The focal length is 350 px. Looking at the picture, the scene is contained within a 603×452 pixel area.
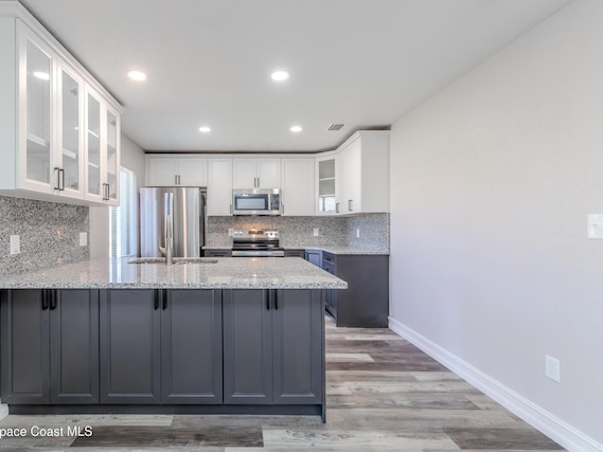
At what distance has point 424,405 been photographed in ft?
7.55

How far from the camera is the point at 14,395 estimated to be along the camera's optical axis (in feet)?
6.60

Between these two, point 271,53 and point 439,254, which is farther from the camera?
point 439,254

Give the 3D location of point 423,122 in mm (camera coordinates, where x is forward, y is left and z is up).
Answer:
(3303, -1139, 976)

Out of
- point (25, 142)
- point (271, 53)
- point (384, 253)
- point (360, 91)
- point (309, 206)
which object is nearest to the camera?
point (25, 142)

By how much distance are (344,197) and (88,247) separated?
2978 mm

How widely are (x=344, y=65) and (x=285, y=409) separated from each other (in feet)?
7.59

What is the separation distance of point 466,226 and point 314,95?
1.63 metres

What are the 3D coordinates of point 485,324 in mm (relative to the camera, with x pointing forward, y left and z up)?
(2487, -1289, -691)

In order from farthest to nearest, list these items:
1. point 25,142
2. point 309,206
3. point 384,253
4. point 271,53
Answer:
point 309,206, point 384,253, point 271,53, point 25,142

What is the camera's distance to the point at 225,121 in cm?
364

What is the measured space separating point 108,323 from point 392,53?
248 centimetres

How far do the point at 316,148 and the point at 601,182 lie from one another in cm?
367

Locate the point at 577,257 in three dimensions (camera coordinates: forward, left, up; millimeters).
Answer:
(1828, -1402, -162)

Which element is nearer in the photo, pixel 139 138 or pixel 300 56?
pixel 300 56

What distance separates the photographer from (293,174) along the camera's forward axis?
5186 mm

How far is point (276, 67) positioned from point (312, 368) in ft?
6.69

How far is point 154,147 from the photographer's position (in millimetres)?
4714

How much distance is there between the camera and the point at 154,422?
6.60 feet

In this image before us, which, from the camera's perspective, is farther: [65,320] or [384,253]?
[384,253]

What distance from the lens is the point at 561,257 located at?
6.29 feet

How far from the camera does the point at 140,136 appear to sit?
415 cm

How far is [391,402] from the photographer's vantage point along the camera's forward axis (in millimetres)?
2326
